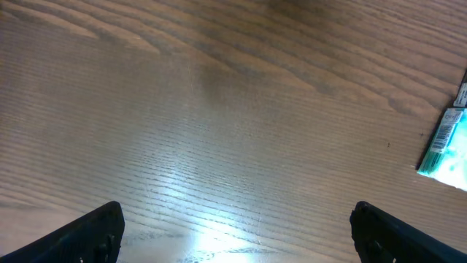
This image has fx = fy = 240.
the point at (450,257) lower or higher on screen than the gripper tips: lower
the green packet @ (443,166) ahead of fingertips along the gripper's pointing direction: 12.5 centimetres
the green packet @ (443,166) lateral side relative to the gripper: right
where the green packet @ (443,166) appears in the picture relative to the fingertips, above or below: above
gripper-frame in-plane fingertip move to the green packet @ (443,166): right by 20.8 centimetres, down by 6.2 centimetres
